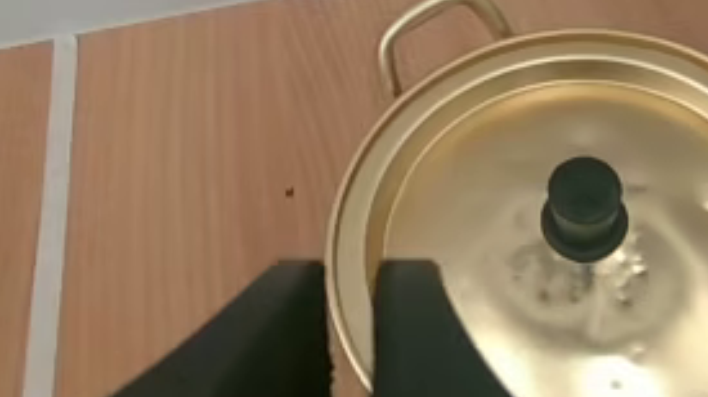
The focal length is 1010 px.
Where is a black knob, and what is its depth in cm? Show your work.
Position in the image: (588, 207)
Edges: (584, 155), (584, 264)
Apparent size = 264 - 155 = 109 px
Actual size: about 3.5 cm
Distance from the camera = focal length * actual size / apparent size = 1010 * 3.5 / 109 = 32.4 cm
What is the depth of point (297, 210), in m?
0.426
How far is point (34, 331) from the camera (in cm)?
40.1
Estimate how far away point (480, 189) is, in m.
0.341
